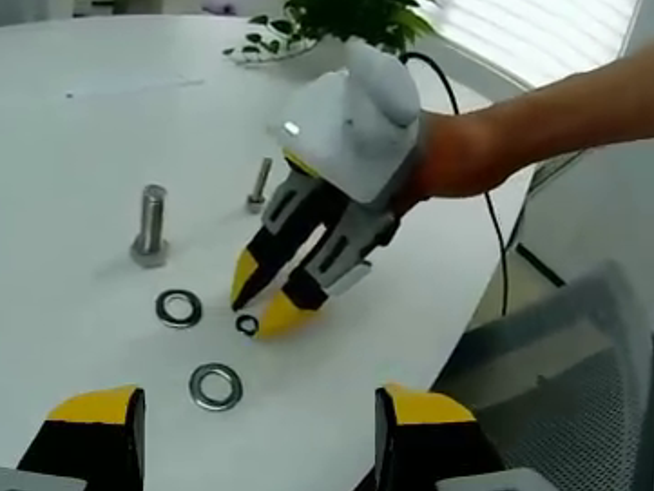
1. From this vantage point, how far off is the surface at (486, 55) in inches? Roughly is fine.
around 88 inches
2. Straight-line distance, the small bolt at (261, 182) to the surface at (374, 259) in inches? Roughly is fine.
around 6 inches
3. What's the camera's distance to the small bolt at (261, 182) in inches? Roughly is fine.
around 15 inches
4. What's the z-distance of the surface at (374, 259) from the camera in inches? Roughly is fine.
around 16 inches
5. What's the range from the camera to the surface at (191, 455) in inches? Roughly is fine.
around 8 inches
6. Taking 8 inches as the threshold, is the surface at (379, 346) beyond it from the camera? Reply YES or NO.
YES
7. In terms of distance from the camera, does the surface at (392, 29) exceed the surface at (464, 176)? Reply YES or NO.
YES
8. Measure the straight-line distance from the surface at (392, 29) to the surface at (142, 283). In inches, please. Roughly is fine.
around 34 inches
